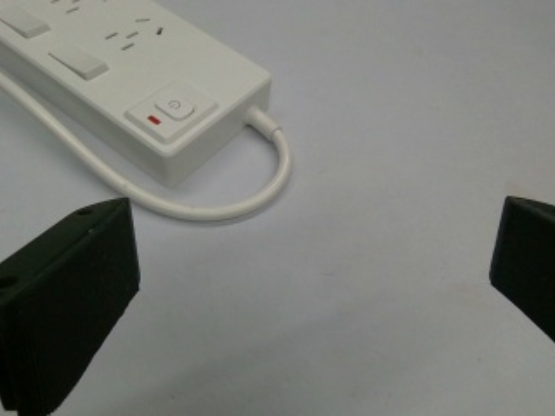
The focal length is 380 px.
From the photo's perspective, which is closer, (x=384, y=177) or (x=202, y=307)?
(x=202, y=307)

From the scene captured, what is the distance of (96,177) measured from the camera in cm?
18.5

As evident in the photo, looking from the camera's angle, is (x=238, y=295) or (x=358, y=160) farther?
(x=358, y=160)

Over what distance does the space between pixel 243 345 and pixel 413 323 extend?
0.255 ft

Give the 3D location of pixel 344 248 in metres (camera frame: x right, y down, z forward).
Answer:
(0.033, 0.020, 0.185)

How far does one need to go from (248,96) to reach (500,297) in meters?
0.165

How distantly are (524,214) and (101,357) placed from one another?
0.146 meters

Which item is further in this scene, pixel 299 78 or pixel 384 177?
pixel 299 78

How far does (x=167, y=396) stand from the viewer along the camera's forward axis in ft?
0.456

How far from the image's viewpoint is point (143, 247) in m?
0.169

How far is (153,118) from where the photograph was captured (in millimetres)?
177

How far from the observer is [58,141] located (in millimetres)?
194

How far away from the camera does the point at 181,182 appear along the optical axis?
190 millimetres

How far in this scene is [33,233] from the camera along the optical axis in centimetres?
16.5

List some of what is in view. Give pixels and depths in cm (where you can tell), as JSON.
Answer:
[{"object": "cable", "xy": [208, 212]}, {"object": "power strip", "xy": [113, 59], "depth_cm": 19.8}]

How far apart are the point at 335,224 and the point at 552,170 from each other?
0.167 m

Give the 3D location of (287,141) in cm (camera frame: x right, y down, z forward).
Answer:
(0.5, -3.6, 20.4)

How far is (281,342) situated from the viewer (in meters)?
0.156
